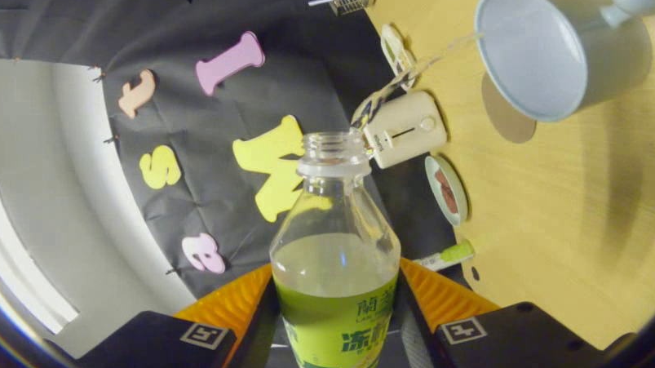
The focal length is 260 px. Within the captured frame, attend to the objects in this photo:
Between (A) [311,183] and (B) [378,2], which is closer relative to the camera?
(A) [311,183]

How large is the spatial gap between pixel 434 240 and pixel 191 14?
135.8 cm

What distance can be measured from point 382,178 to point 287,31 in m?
0.631

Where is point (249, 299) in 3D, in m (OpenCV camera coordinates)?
(-0.034, 0.059, 0.102)

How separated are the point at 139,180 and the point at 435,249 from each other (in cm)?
134.5

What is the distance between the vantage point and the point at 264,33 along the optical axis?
72.8 centimetres

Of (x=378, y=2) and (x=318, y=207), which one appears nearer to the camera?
(x=318, y=207)

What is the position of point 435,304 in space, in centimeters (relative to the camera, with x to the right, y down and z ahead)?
(4.3, 5.9, 9.0)

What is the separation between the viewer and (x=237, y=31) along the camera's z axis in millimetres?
742

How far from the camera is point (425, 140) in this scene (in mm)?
476

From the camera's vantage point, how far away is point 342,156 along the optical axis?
10.8cm

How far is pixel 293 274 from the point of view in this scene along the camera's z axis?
10.4 centimetres

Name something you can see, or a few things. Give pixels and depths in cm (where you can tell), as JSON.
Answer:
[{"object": "small cream-coloured appliance", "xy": [410, 127], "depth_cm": 45.8}, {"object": "wooden table", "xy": [583, 221]}, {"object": "cup", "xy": [546, 50]}, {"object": "green-capped marker", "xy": [447, 256], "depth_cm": 59.6}, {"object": "small dish", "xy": [447, 188]}, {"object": "round coaster", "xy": [507, 114]}]

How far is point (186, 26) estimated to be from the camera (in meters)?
0.765

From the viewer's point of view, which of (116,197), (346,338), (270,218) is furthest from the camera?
(116,197)

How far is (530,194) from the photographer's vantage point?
0.940 ft

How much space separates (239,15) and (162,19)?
409 millimetres

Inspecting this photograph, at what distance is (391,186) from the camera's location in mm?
795
